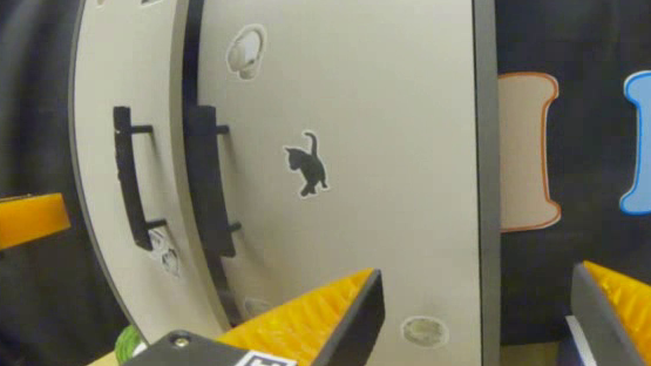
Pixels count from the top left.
Point column 359, row 162 is how far from the camera? Give it in centimetres. Digits only.
30
Please estimate how far point column 306, row 137 lies from point column 644, row 230. Give it in centimetres. Digits only.
65
Given point column 280, row 121 and point column 644, row 230, return the one closer to the camera.
point column 280, row 121
How far off is point column 436, row 144 from point column 485, row 330? Give it in centimetres. Digits only.
20
What's the depth of point column 436, row 144 in this frame? Give it in centimetres. Digits only.
27
Point column 359, row 162 to point column 280, row 121, how far? Give it in centimetres. Digits only.
8
Looking at this photo, what's the depth of point column 485, row 330? Give it in centimetres. Digits only.
30
What's the camera's distance to point column 434, row 242? Give it in centimetres. Digits only.
30
